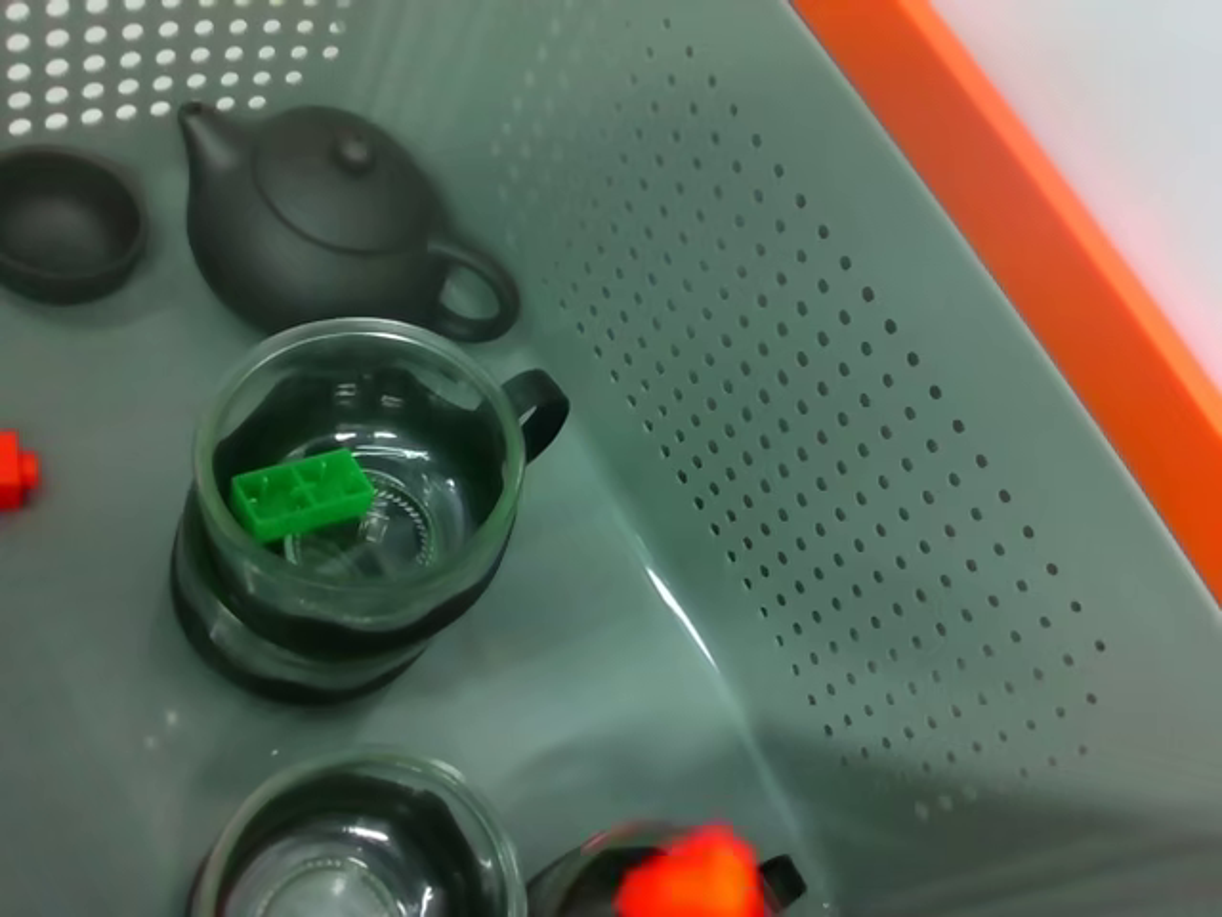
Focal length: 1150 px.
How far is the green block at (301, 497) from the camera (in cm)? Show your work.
Real span ≈ 1.8 cm
Edge pixels: (292, 461), (311, 531)
Apparent span = sqrt((311 - 292)^2 + (531 - 461)^2) = 73 px
Distance from the camera = focal length * real span / apparent span = 1150 * 1.8 / 73 = 28.4 cm
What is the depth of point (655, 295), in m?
0.352
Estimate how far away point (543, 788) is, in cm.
34.7
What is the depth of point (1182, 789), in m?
0.275
